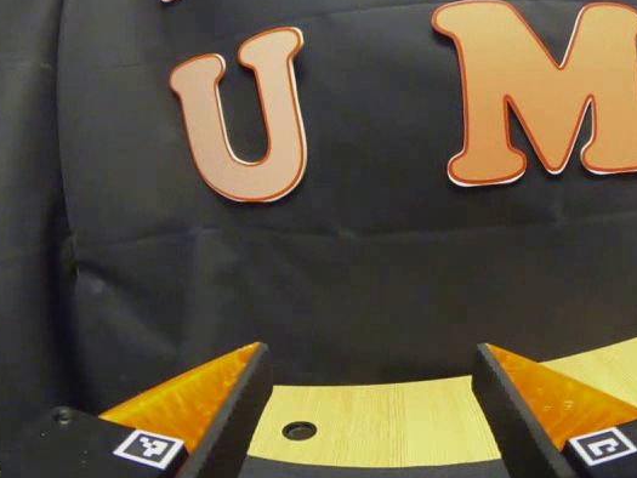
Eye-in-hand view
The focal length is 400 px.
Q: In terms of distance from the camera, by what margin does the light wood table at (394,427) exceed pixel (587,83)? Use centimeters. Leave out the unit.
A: 10.1
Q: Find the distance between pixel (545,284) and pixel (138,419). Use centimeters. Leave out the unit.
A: 57.3
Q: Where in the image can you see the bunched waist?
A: not in the image
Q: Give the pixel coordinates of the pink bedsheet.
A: pink bedsheet not found
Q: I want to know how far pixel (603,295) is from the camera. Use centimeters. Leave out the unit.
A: 50.0
